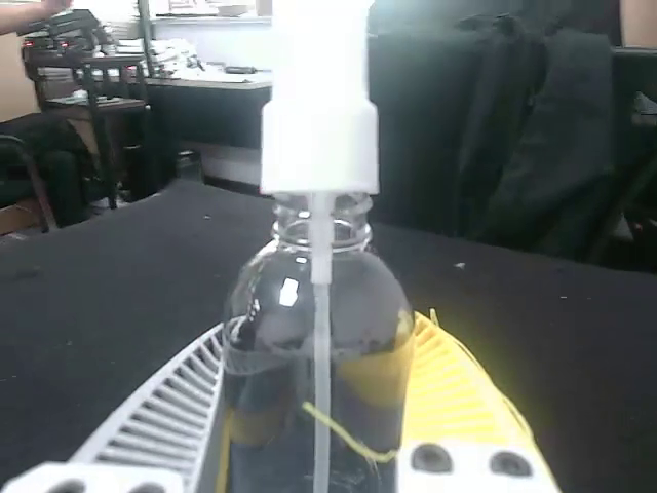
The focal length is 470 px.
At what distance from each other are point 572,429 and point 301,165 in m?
0.236

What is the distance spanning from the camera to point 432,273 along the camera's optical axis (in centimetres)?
39.6

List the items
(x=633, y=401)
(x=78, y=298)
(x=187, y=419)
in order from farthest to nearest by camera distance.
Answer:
1. (x=78, y=298)
2. (x=633, y=401)
3. (x=187, y=419)

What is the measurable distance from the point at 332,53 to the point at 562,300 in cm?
34.7

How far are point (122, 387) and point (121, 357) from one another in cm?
2.8

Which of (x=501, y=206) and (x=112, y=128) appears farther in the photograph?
(x=112, y=128)

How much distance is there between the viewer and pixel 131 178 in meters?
2.345

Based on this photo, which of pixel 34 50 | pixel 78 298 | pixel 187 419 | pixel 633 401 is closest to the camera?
pixel 187 419

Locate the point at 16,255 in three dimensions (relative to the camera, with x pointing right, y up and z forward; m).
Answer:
(-0.261, -0.013, 0.408)

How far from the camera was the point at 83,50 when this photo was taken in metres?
2.088

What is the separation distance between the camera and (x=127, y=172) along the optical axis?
2336 millimetres

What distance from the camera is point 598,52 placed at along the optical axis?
449mm

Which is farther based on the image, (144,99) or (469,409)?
(144,99)

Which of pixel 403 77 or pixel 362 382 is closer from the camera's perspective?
pixel 362 382

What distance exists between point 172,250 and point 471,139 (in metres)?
0.329

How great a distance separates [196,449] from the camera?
0.271 feet

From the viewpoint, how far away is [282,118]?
8.4 cm

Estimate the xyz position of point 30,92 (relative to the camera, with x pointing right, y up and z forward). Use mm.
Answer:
(-1327, 682, 2167)

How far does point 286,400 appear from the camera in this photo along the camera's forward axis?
0.091m

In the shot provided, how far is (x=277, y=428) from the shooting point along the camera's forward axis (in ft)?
0.302

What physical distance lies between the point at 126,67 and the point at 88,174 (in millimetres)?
518

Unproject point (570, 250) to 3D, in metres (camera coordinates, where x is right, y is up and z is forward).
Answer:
(0.270, -0.010, 0.500)

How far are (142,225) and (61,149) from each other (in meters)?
1.839
